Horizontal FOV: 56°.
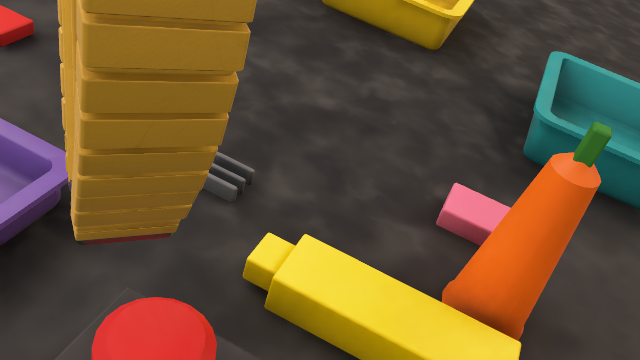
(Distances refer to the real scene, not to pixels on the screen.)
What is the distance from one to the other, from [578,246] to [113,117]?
0.429 metres

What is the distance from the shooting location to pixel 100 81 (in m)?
0.116

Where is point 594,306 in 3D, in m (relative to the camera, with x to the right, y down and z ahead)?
(0.192, 0.088, 0.423)

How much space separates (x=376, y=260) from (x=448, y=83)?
0.958 ft

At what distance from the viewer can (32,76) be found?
464 millimetres

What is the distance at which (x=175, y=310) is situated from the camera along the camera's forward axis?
239 mm

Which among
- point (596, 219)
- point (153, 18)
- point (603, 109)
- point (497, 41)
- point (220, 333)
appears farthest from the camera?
point (497, 41)

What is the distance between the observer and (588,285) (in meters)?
0.439

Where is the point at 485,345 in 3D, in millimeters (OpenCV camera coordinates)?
(91, 91, 334)

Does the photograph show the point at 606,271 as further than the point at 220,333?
Yes

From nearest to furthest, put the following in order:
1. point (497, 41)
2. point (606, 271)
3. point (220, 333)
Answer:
point (220, 333), point (606, 271), point (497, 41)

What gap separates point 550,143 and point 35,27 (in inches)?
17.99

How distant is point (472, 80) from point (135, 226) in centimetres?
53.6

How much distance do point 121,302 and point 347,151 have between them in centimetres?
24.9

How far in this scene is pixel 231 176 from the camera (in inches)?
16.26

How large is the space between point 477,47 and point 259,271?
487 millimetres

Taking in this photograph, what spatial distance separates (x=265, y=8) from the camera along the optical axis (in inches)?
26.03

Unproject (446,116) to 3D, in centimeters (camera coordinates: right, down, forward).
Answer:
(12.1, -6.1, 57.8)

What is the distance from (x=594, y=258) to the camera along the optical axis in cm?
46.6

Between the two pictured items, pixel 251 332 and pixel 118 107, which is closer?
pixel 118 107

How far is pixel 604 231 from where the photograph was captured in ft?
1.630

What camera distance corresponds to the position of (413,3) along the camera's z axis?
0.651 m

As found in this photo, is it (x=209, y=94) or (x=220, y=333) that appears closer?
(x=209, y=94)
